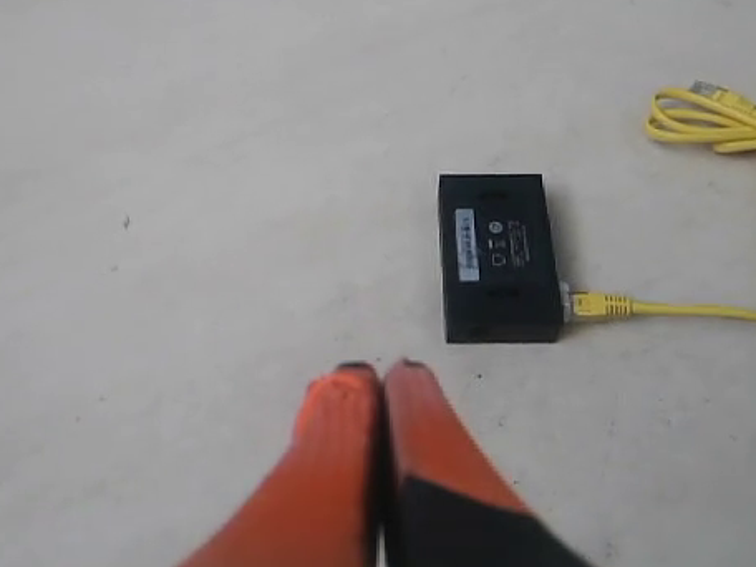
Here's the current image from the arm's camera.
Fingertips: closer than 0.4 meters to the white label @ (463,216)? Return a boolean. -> true
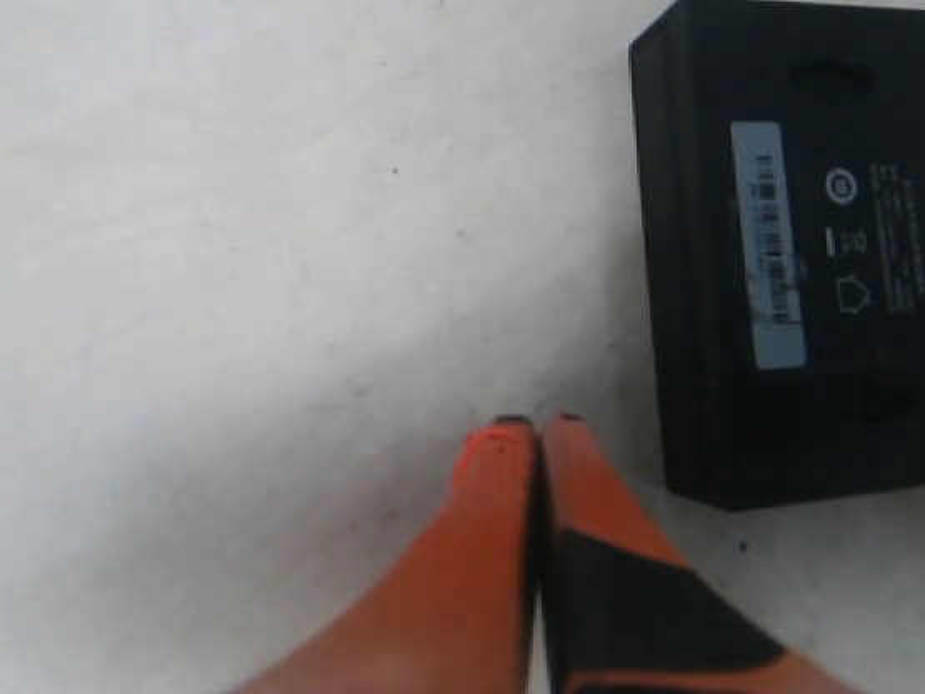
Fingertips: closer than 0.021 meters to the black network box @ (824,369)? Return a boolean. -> false
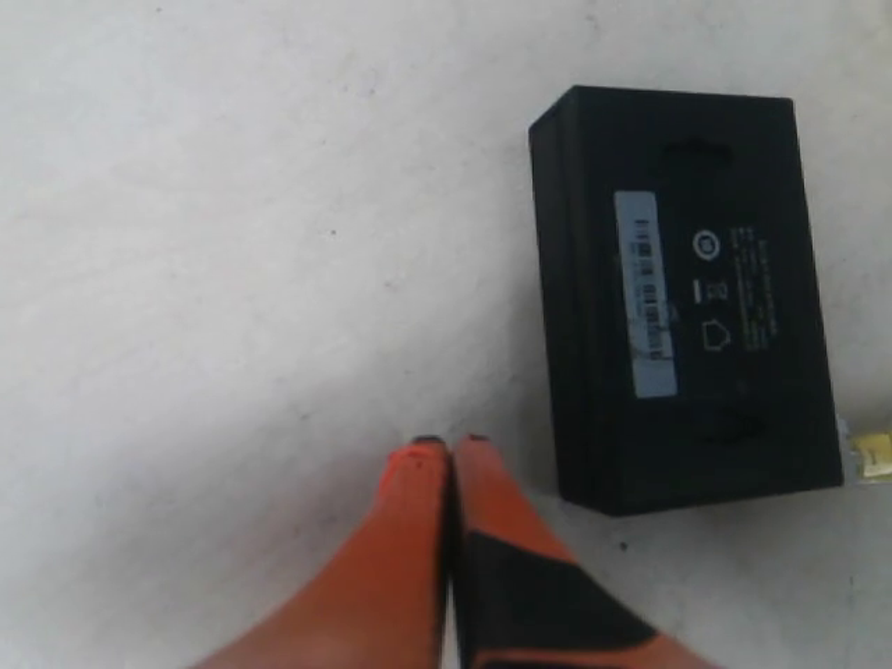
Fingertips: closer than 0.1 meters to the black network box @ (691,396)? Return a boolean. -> true
